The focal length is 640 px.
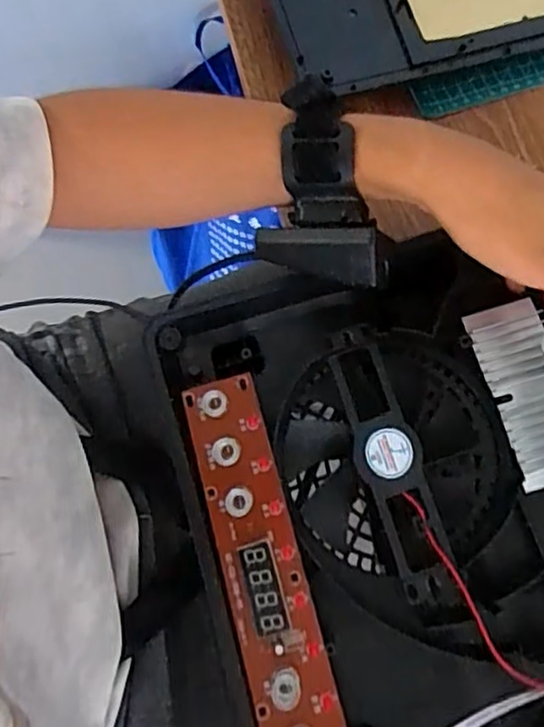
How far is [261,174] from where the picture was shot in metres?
0.312

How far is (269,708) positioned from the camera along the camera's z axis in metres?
0.343

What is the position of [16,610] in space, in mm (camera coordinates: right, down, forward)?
(-129, 118, 361)

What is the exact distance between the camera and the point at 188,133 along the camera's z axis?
1.007 ft

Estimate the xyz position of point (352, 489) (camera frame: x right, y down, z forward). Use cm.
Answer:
(4.7, 6.4, 38.5)

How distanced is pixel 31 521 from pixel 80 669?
9.7cm

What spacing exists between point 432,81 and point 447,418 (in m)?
0.228

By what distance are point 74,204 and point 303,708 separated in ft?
0.896

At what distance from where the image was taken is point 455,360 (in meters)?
0.386

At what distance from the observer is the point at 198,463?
1.177 feet

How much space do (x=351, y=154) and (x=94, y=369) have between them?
1.166 feet

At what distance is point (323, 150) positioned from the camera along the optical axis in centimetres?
29.3

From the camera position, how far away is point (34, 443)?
15.18 inches

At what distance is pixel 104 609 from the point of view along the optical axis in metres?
0.428

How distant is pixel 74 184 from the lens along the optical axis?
0.327 metres

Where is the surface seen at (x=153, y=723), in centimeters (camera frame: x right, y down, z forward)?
(-8.0, 23.6, 50.3)
